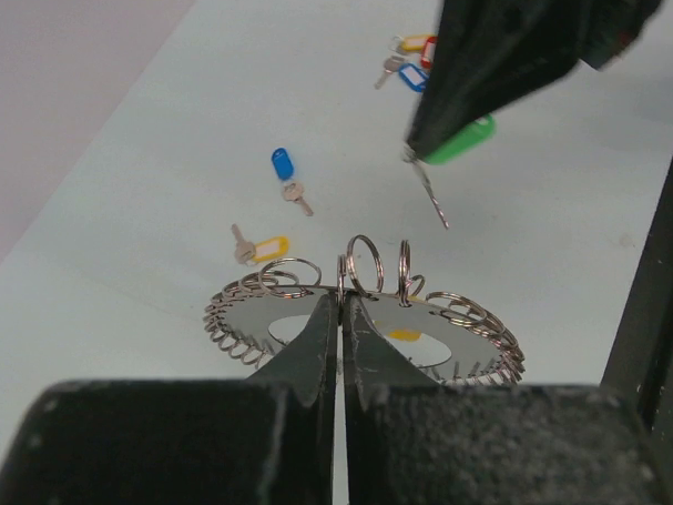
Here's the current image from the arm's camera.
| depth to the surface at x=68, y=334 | 51.7 cm. |
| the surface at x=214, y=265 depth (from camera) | 50.4 cm. |
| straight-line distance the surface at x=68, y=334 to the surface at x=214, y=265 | 19.7 cm. |
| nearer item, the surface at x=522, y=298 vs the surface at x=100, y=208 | The surface at x=522, y=298. |
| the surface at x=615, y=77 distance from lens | 46.9 cm. |
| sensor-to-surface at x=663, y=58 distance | 46.4 cm. |
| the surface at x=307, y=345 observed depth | 10.0 cm. |
